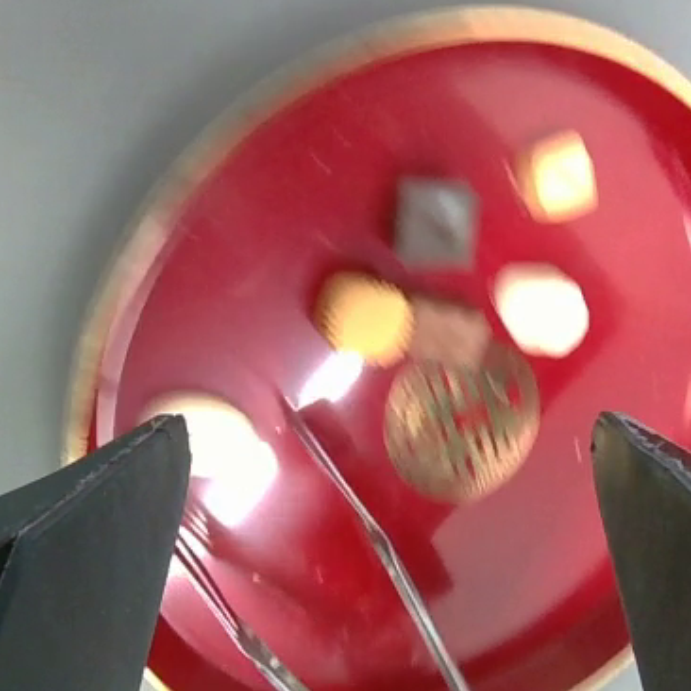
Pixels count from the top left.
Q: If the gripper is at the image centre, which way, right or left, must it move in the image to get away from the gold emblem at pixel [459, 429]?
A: left
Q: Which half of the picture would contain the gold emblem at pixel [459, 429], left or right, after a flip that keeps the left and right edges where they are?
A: right
